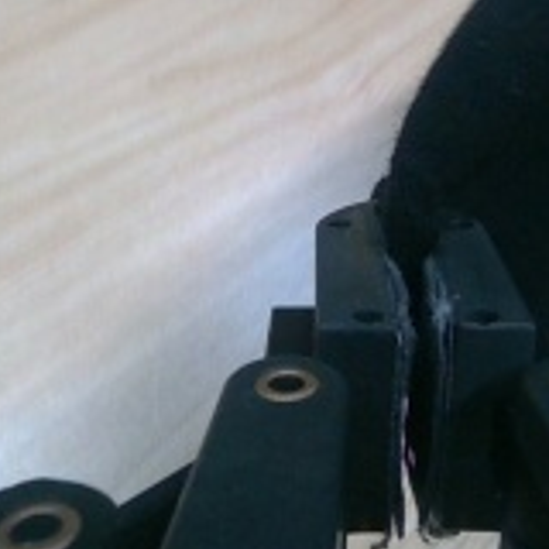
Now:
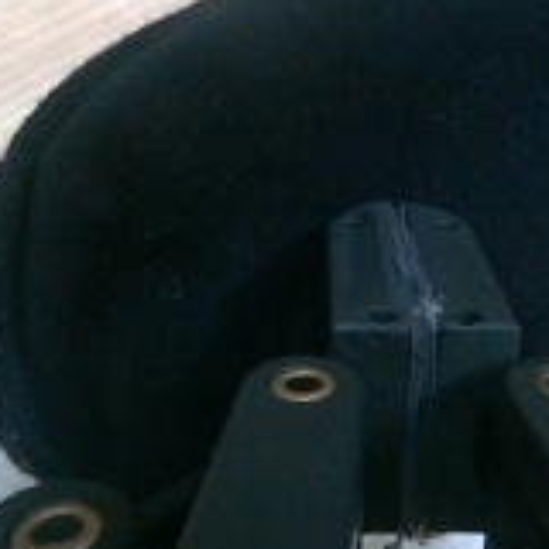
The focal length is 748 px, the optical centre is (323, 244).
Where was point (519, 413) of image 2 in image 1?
on the gripper
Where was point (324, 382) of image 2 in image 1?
on the gripper
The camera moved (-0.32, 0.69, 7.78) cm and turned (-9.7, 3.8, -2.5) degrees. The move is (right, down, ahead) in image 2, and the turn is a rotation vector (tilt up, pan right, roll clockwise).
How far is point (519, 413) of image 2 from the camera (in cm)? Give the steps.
Same point in image 1: it moves with the camera, so can't triangulate
Depth ~ 6.8 cm
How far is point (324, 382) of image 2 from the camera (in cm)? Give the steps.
Same point in image 1: it moves with the camera, so can't triangulate
Depth ~ 7.2 cm
